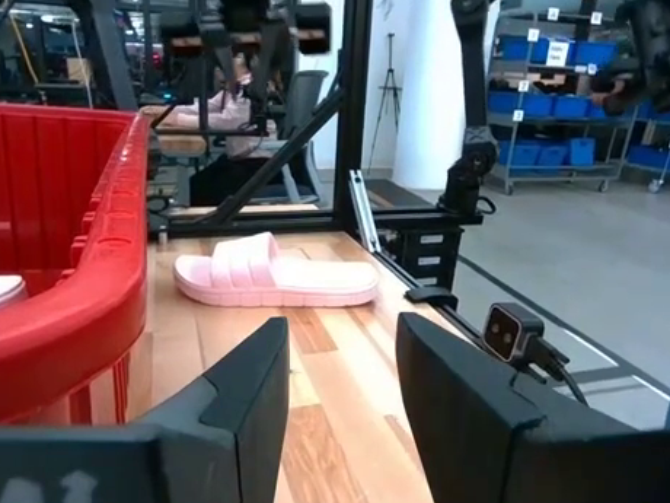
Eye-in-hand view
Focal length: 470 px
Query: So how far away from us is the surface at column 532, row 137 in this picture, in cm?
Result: It's about 565.7 centimeters away.
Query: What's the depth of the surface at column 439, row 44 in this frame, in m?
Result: About 4.506 meters from the camera.
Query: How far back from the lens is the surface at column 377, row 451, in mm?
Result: Maybe 357 millimeters.
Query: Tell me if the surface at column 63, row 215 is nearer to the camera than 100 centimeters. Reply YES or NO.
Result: YES
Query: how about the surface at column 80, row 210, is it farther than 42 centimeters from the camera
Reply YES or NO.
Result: YES
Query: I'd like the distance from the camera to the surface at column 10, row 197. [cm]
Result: 54.2 centimeters, roughly.
